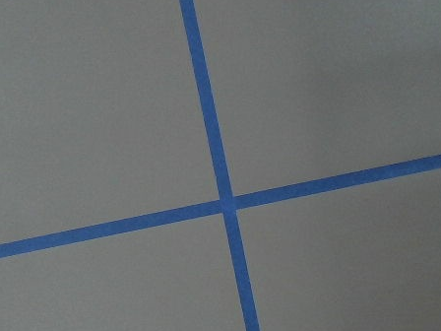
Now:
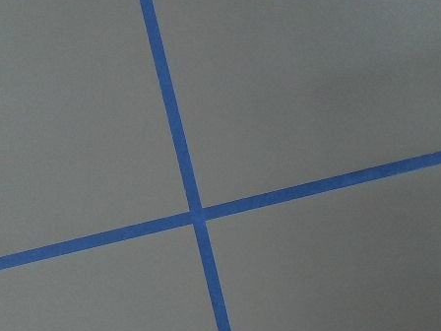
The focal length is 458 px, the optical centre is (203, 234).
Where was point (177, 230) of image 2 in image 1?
[206, 218]
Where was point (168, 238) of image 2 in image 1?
[196, 227]
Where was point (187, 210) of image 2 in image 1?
[217, 198]
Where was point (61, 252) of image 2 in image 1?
[81, 238]
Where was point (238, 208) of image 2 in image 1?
[272, 197]
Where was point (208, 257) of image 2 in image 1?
[237, 249]
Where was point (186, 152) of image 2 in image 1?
[218, 135]
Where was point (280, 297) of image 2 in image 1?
[312, 294]
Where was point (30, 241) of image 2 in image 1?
[48, 226]
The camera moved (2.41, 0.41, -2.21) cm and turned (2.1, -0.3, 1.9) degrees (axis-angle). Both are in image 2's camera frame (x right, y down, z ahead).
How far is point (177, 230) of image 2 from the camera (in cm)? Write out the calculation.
Same point in image 1: (206, 218)
Lens distortion: small
Corrected for the turn = (206, 218) rotated by (-2.1, 0.3, -1.9) degrees = (208, 235)
Disparity in x = 208 - 177 = 31 px
Pixels from centre = 208 - 203 = 5 px
Depth = (focal length · move right - pixels from centre · move ahead) / disparity = (458 · 2.41 - 5 · (-2.21)) / 31 = (1103.78 - (-11.05)) / 31 = 1114.83 / 31 = 36.0 cm
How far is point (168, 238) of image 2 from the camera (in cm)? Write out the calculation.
Same point in image 1: (196, 227)
Lens distortion: small
Corrected for the turn = (196, 227) rotated by (-2.1, 0.3, -1.9) degrees = (198, 244)
Disparity in x = 198 - 168 = 30 px
Pixels from centre = 198 - 203 = -5 px
Depth = (focal length · move right - pixels from centre · move ahead) / disparity = (458 · 2.41 - (-5) · (-2.21)) / 30 = (1103.78 - 11.05) / 30 = 1092.73 / 30 = 36.4 cm
